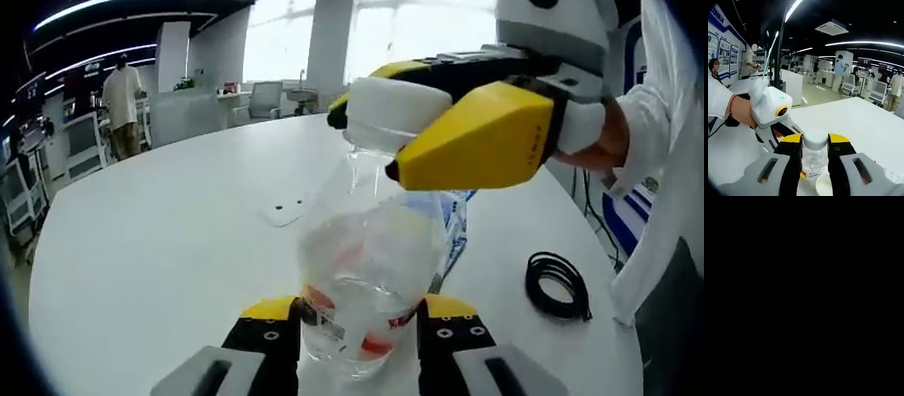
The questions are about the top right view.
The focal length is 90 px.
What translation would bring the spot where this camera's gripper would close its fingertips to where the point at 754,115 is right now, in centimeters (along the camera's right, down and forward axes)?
(-11.7, -1.9, 0.7)

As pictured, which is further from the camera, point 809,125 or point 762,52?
point 762,52

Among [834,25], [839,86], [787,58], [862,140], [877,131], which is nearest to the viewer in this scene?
[862,140]

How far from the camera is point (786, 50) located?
4.71 m

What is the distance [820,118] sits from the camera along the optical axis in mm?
432

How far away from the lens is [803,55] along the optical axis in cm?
494.7

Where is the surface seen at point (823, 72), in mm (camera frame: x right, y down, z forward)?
(944, -1417, 4647)

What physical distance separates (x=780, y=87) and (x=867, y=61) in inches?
126.72

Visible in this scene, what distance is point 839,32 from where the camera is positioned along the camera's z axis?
7.753ft

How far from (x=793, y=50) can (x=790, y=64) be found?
912 mm

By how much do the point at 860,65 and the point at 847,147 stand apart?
3517mm

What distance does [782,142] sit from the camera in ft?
0.26

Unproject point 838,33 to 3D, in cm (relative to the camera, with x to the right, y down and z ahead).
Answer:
(119.2, -247.4, 244.9)

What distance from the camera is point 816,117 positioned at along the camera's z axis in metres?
0.44

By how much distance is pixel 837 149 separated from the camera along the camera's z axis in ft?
0.22

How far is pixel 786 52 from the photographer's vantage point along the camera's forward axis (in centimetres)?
475.3

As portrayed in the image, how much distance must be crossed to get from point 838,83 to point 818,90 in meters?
0.86

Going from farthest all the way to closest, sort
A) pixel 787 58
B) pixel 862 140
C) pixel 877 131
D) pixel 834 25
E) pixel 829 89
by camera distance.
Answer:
pixel 787 58 > pixel 829 89 > pixel 834 25 > pixel 877 131 > pixel 862 140

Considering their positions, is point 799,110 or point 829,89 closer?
point 799,110

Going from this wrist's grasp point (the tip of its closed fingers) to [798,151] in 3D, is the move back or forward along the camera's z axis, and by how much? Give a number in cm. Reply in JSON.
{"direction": "back", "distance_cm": 6.1}

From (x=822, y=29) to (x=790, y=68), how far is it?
2.96 m

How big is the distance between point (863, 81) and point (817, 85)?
2.19m

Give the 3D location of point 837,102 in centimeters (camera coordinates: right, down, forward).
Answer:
(24.1, 3.4, 63.7)

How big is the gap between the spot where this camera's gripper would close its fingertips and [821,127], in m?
0.26

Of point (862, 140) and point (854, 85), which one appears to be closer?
point (862, 140)

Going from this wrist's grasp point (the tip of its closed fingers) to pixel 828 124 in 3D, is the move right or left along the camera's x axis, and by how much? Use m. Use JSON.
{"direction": "right", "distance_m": 0.081}

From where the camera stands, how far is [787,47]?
4613 millimetres
